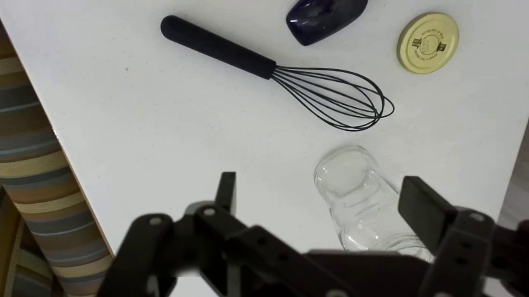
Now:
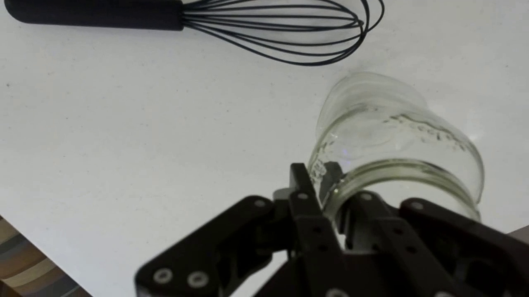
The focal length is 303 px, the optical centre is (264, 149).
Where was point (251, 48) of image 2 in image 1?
[303, 102]
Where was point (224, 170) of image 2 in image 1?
[250, 174]
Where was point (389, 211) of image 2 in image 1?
on the gripper
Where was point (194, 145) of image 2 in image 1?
[237, 151]
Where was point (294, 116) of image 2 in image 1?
[311, 152]
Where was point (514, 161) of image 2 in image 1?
hidden
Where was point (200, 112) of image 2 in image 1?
[251, 130]
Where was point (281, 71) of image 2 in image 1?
[315, 122]
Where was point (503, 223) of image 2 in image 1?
hidden
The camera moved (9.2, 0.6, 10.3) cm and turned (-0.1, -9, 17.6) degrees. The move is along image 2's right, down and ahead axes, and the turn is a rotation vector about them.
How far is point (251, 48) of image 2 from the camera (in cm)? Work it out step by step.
Same point in image 1: (303, 102)
Lens distortion: small
Without the rotation = (303, 102) rotated by (0.1, 9, -17.6) degrees = (335, 83)
Disparity in x = 335 - 251 = 84 px
Pixels from centre = 335 - 264 = 71 px
Depth = (focal length × move right - pixels from centre × move ahead) / disparity = (303 × 9.2 - 71 × 10.3) / 84 = (2787.6 - 731.3) / 84 = 2056.3 / 84 = 24.5 cm
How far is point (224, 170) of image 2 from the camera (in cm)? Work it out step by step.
Same point in image 1: (250, 174)
Lens distortion: small
Without the rotation = (250, 174) rotated by (0.1, 9, -17.6) degrees = (305, 169)
Disparity in x = 305 - 224 = 81 px
Pixels from centre = 305 - 264 = 41 px
Depth = (focal length × move right - pixels from centre × move ahead) / disparity = (303 × 9.2 - 41 × 10.3) / 81 = (2787.6 - 422.3) / 81 = 2365.3 / 81 = 29.2 cm
